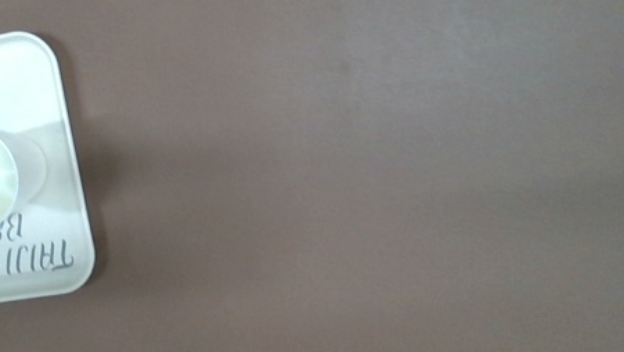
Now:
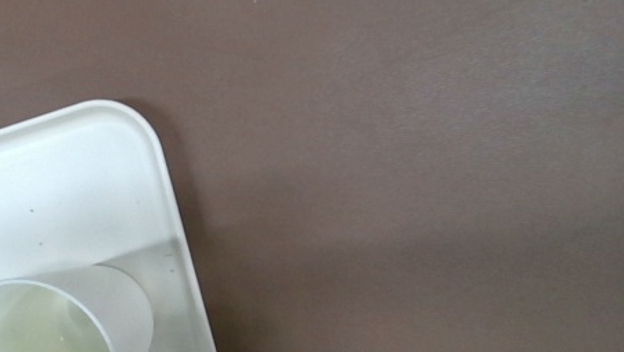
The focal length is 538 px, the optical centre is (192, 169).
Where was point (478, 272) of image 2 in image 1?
[231, 153]
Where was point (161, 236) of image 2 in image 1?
[54, 119]
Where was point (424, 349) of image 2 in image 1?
[199, 195]
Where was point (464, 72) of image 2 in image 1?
[235, 38]
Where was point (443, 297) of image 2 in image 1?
[212, 166]
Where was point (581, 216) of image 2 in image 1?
[288, 126]
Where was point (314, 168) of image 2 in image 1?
[147, 86]
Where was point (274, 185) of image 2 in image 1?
[124, 94]
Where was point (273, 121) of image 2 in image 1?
[126, 56]
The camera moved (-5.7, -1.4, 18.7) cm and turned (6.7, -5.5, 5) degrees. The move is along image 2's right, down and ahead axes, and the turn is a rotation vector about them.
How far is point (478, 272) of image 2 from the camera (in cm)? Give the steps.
Same point in image 1: (231, 153)
Lens distortion: small
With the camera's turn undone = (231, 153) rotated by (-6.7, 5.5, -5) degrees = (285, 211)
Shift in x = 285 − 478 = -193 px
Pixels from centre = 285 − 192 = 93 px
Depth = (focal length × move right − pixels from centre × move ahead) / shift = (538 × (-5.7) − 93 × 18.7) / (-193) = (-3066.6 − 1739.1) / (-193) = -4805.7 / (-193) = 24.9 cm
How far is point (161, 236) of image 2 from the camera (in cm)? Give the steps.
Same point in image 1: (54, 119)
Lens distortion: small
With the camera's turn undone = (54, 119) rotated by (-6.7, 5.5, -5) degrees = (107, 192)
Shift in x = 107 − 161 = -54 px
Pixels from centre = 107 − 192 = -85 px
Depth = (focal length × move right − pixels from centre × move ahead) / shift = (538 × (-5.7) − (-85) × 18.7) / (-54) = (-3066.6 − (-1589.5)) / (-54) = -1477.1 / (-54) = 27.4 cm
